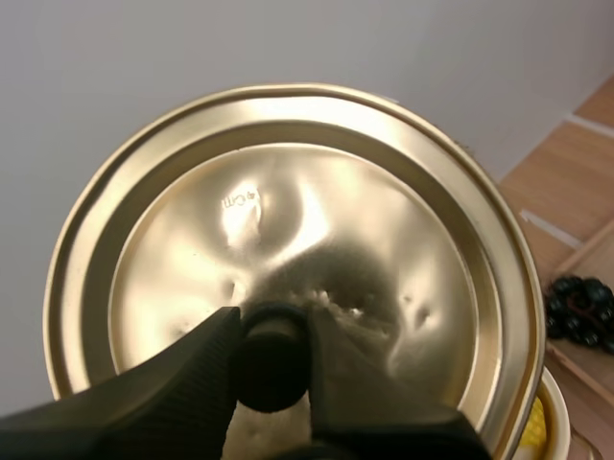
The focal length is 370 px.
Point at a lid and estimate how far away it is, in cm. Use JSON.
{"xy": [299, 194], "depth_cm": 14.2}
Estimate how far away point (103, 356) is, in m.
0.146
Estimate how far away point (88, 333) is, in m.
0.145
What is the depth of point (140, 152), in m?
0.143
